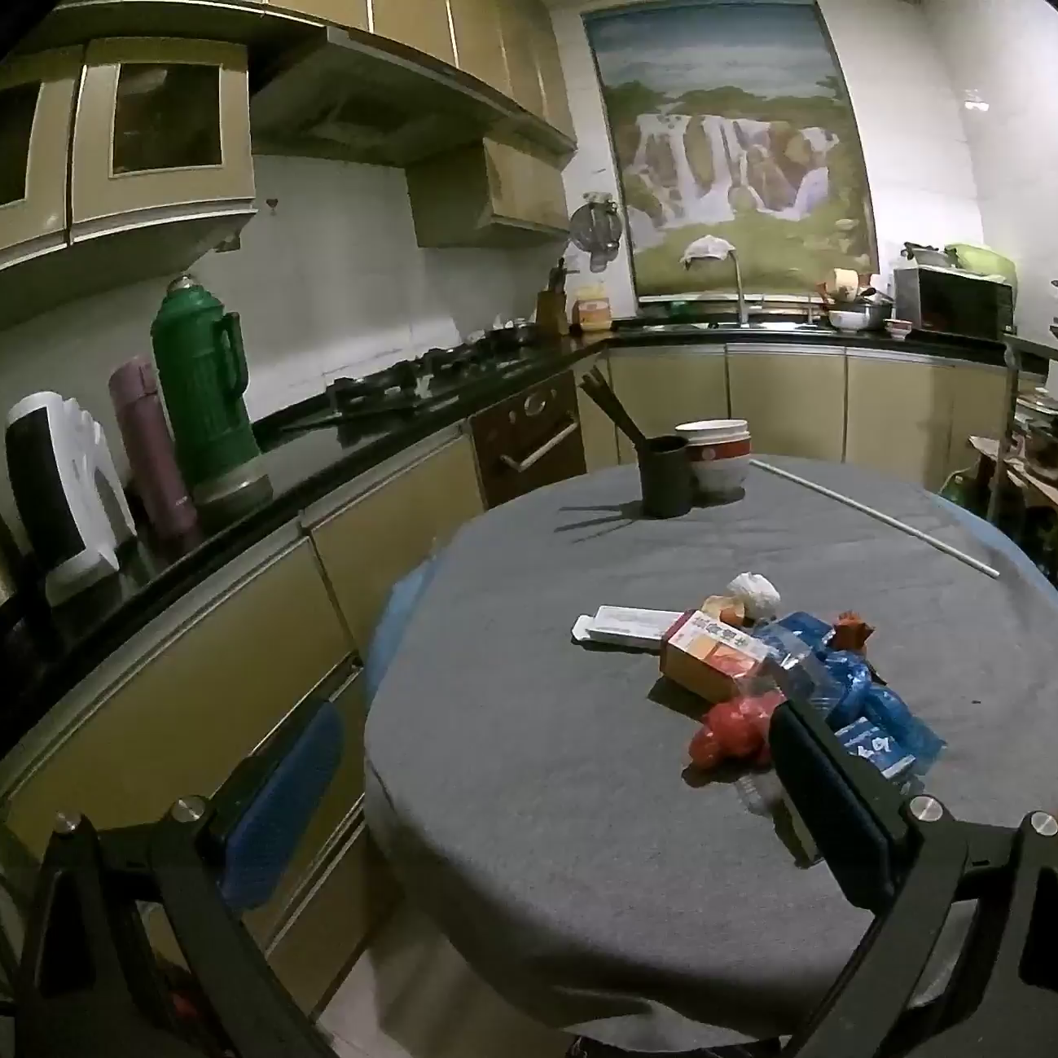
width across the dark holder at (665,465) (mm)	76
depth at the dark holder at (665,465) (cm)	69.0
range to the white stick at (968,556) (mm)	492
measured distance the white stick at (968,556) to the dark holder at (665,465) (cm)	45.4
